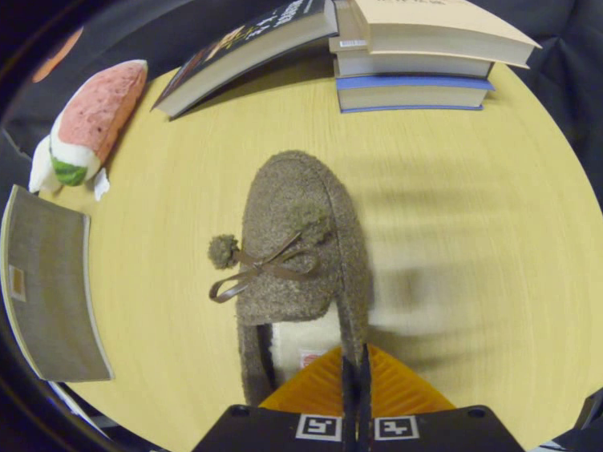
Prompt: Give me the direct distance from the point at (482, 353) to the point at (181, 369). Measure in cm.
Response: 27.0

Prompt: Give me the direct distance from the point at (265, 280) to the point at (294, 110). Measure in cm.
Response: 22.1

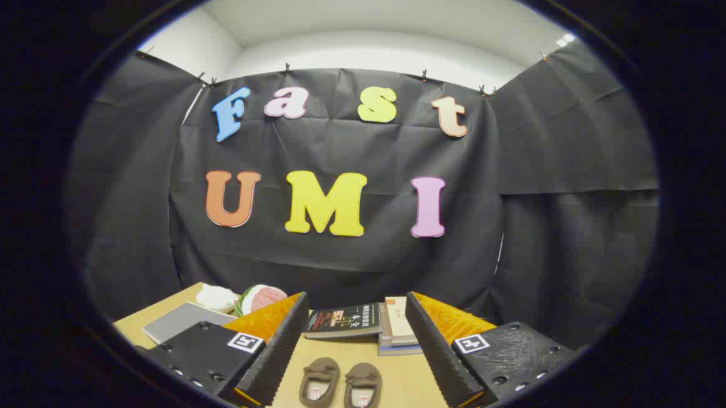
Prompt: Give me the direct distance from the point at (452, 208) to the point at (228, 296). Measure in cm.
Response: 107.4

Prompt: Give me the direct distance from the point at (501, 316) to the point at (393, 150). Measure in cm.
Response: 112.0

